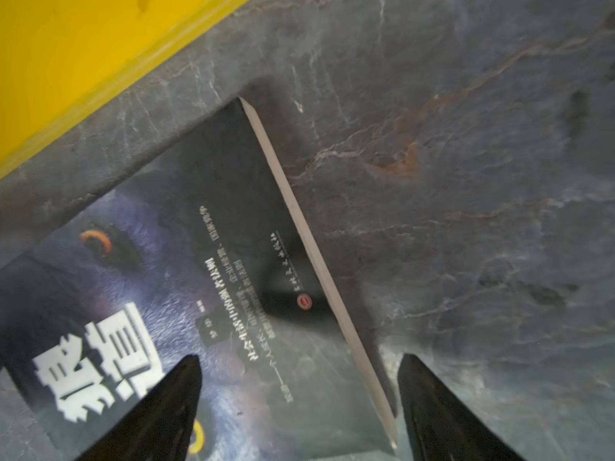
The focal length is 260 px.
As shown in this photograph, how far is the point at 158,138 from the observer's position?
0.14 meters

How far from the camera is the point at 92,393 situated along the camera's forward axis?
0.499 feet

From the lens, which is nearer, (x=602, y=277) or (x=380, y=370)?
(x=602, y=277)

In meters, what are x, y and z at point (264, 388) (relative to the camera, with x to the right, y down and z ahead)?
(-0.020, 0.068, 0.121)

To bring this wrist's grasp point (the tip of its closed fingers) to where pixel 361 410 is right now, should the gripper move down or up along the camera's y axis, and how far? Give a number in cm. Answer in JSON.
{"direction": "down", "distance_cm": 2.0}

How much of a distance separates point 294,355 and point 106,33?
0.559 feet

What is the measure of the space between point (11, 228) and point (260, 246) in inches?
8.66

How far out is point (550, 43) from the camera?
84 millimetres

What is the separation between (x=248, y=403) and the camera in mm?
125

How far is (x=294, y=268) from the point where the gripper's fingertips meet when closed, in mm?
35

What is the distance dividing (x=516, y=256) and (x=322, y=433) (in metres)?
0.10

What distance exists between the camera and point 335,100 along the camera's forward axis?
10.5cm

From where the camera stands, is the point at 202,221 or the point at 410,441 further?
the point at 202,221

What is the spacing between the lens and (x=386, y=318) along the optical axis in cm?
11.2

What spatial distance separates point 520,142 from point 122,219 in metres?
0.17

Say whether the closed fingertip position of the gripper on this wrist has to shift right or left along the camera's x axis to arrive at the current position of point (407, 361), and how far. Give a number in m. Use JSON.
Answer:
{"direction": "right", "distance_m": 0.041}

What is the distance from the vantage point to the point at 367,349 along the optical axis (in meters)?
0.12

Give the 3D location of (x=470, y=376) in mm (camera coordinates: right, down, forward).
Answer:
(63, 53, 105)

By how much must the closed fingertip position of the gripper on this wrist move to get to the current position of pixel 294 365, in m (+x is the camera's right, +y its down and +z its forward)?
(-0.001, 0.008, 0.019)

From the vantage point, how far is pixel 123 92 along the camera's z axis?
13.8 cm

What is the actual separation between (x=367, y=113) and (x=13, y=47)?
8.25 inches

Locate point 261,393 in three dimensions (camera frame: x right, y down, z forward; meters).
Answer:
(-0.022, 0.071, 0.122)

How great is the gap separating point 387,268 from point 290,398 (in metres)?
0.07

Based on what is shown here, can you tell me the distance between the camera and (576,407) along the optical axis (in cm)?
9.6

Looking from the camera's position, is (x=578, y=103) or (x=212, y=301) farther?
(x=212, y=301)
